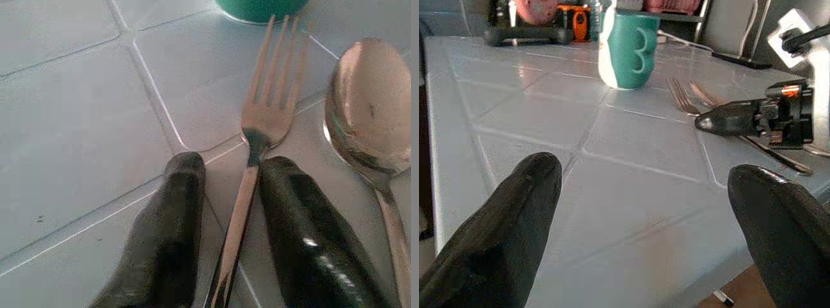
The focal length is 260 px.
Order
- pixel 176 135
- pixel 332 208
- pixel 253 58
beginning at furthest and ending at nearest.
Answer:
pixel 253 58 > pixel 176 135 > pixel 332 208

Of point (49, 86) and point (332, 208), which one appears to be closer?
point (332, 208)

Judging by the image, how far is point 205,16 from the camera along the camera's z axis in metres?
0.162

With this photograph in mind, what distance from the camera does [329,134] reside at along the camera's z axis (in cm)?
11.6

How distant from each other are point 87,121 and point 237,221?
82 millimetres

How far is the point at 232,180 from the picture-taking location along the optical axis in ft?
0.340

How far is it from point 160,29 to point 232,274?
139 mm

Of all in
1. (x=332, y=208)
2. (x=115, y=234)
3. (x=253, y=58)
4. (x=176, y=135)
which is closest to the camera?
(x=332, y=208)

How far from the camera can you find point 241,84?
0.431 ft

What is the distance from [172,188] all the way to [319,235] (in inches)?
1.58

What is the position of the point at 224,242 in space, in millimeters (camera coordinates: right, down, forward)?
(7, 31, 88)

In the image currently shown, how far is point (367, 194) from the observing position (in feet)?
0.340

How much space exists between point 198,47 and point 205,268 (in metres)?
0.115

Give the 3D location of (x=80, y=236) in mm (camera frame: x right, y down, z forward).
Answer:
(-46, 32, 95)

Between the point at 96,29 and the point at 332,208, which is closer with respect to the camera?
the point at 332,208

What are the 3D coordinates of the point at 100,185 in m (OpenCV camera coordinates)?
(-0.042, 0.014, 0.105)

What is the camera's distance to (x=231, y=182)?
4.06 inches

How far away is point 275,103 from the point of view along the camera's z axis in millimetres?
123

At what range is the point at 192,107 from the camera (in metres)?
0.125

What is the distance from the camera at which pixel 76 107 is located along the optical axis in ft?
0.409

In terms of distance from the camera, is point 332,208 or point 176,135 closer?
point 332,208

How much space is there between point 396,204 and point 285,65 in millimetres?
82

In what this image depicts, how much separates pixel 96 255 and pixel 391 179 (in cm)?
11.4
